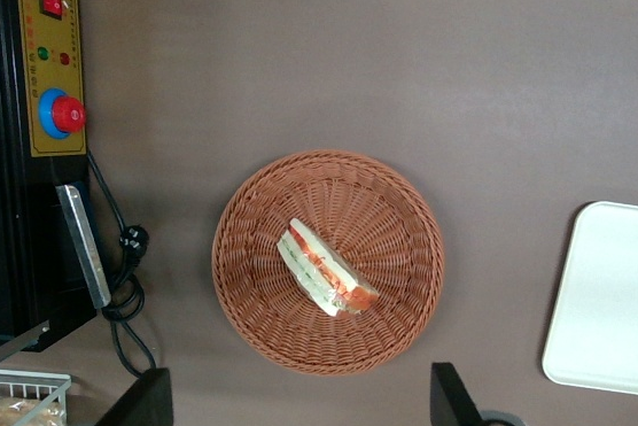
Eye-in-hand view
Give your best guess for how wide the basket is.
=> 29.2 centimetres
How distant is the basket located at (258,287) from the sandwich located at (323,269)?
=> 13.6 centimetres
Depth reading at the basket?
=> 60.8 centimetres
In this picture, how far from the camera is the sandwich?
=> 51.7 centimetres
